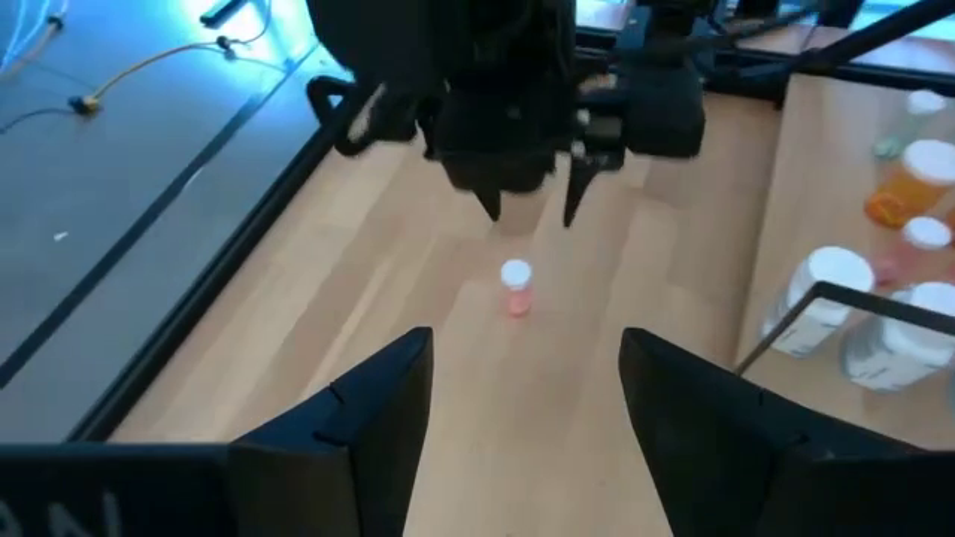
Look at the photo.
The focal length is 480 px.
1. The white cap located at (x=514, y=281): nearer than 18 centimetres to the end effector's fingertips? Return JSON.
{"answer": false}
